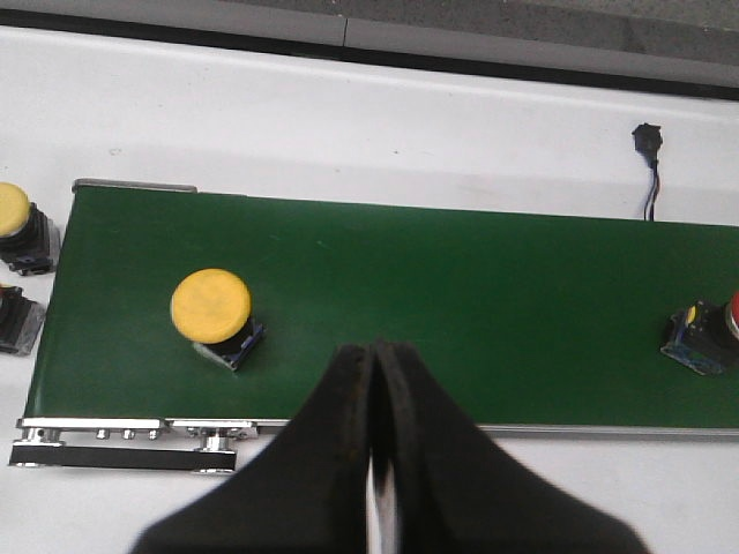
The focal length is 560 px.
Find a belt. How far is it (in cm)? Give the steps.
Pixel: (462, 300)
Opposite edges: (50, 302), (677, 312)
Apparent span = √((677 − 50)² + (312 − 302)²) = 627 px
Actual span ≈ 40.4 cm
Distance from the camera = focal length × actual span / apparent span = 560 × 40.4 / 627 = 36.1 cm
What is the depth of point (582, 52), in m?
0.507
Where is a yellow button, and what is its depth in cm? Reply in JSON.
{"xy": [210, 307], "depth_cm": 30.0}
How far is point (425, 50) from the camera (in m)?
0.515
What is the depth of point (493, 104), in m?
0.526
